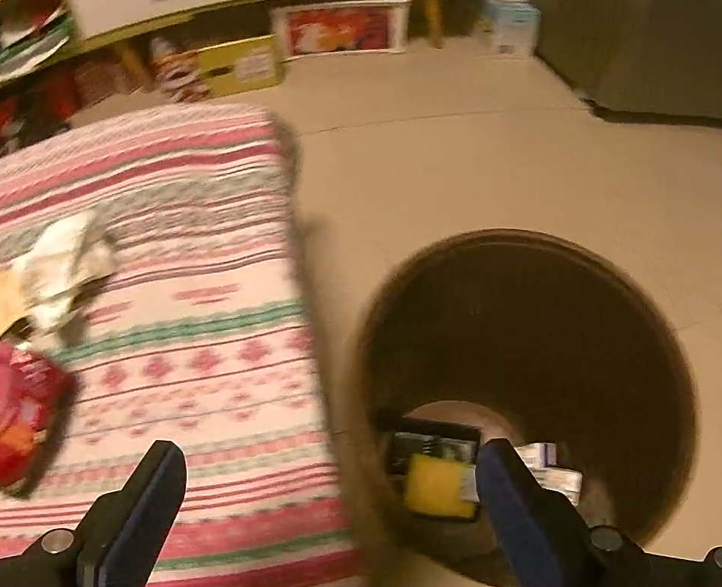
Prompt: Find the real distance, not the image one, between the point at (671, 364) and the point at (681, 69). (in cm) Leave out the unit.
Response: 98.8

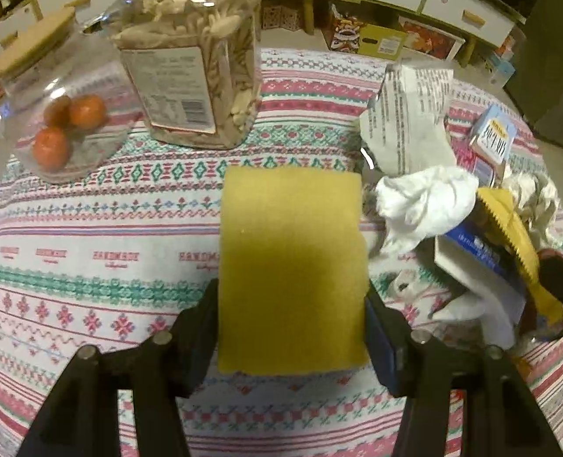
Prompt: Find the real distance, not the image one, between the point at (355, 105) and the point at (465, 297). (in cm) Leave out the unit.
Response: 19.1

